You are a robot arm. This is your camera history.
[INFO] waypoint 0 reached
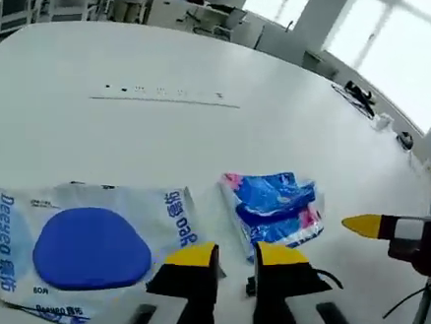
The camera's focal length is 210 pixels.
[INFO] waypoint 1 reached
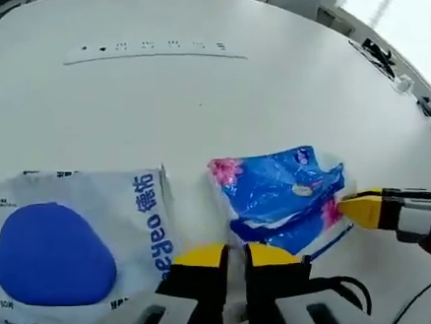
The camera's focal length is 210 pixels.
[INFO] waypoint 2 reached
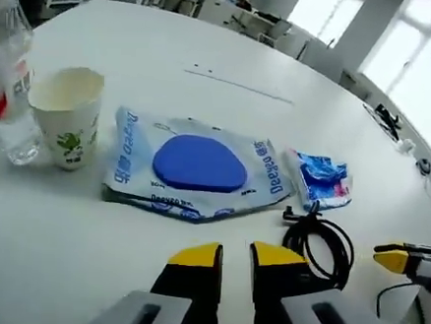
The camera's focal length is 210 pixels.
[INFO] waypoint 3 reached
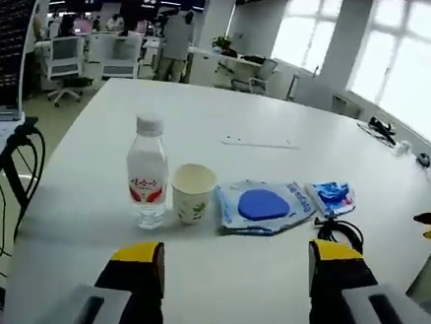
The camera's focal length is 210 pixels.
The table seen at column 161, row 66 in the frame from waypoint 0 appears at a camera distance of 443 mm.
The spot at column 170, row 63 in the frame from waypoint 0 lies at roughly 471 mm from the camera.
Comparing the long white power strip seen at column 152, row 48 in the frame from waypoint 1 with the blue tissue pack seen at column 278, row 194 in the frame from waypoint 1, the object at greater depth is the long white power strip.
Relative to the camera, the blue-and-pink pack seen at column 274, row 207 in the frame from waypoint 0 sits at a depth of 232 mm.
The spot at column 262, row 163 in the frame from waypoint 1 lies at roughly 185 mm from the camera.
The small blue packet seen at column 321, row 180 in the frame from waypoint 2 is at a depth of 297 mm.
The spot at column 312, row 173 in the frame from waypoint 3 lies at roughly 554 mm from the camera.
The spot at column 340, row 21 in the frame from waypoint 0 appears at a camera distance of 1923 mm.
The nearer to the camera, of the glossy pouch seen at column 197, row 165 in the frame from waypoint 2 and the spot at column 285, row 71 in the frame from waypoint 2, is the glossy pouch seen at column 197, row 165 in the frame from waypoint 2.
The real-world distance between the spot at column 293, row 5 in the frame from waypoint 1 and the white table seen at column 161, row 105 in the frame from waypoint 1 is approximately 1610 mm.
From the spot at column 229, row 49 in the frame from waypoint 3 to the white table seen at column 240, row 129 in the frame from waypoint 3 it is 3316 mm.
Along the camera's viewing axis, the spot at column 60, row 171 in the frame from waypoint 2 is 172 mm out.
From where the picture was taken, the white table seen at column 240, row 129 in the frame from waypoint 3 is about 693 mm away.
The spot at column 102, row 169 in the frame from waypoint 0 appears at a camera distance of 216 mm.
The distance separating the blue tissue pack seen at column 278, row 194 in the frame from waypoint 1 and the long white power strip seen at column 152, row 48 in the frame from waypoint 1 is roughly 269 mm.
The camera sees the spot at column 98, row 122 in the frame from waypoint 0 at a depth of 260 mm.
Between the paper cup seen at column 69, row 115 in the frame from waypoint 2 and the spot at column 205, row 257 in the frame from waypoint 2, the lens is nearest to the spot at column 205, row 257 in the frame from waypoint 2.
